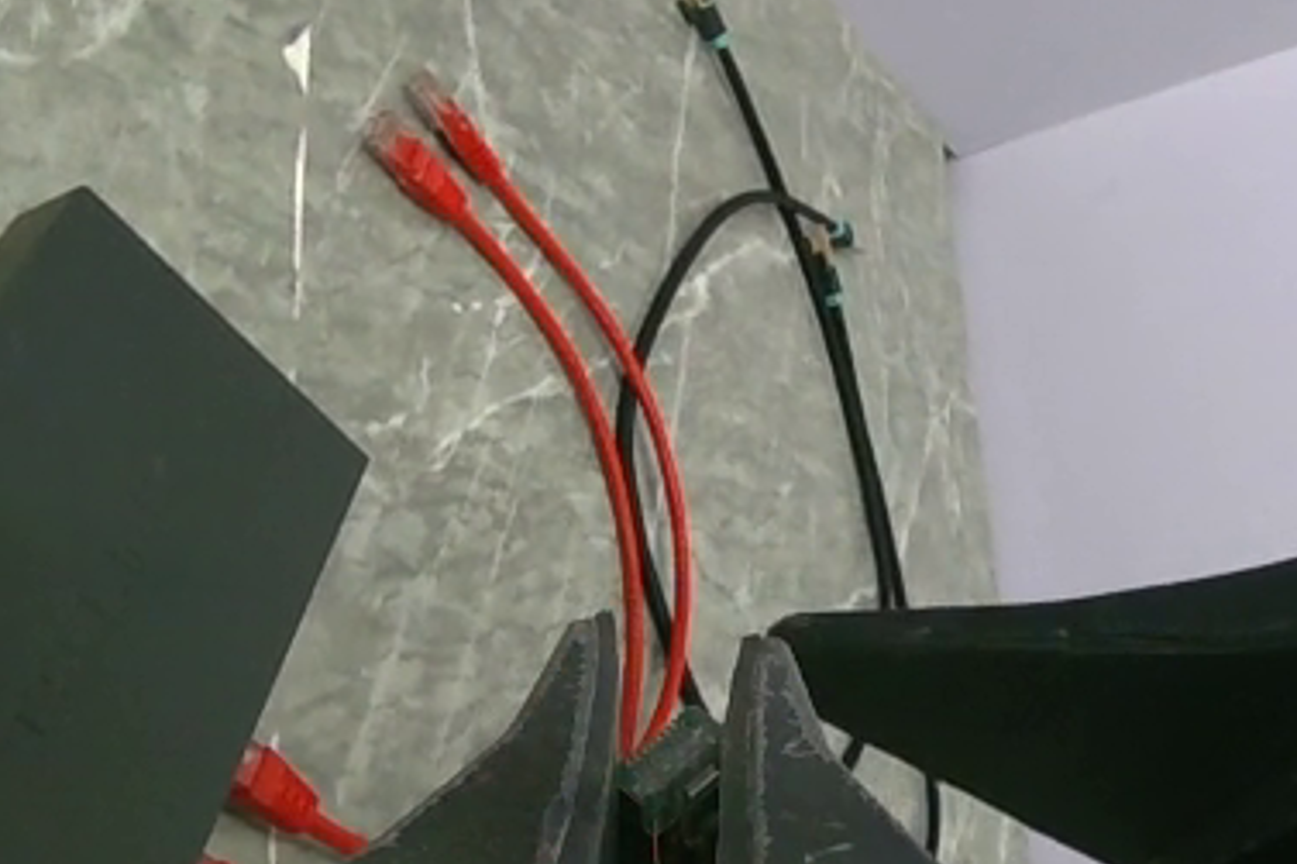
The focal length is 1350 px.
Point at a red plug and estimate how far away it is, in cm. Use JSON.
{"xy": [428, 94], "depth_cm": 45.0}
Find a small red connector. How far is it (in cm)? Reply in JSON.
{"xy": [276, 796], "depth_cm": 32.5}
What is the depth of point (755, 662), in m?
0.129
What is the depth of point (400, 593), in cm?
39.7
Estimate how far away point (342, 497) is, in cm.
35.0
